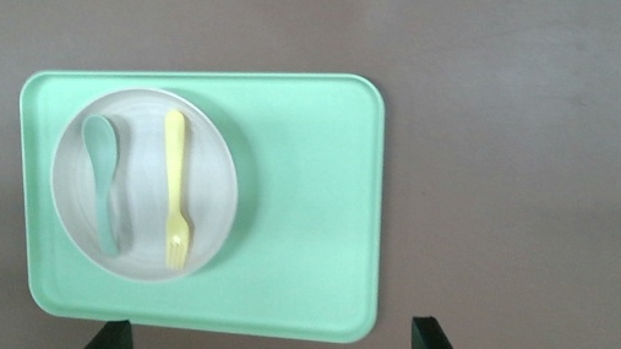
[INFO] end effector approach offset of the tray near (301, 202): 30.7 cm.
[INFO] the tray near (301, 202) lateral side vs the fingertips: Right.
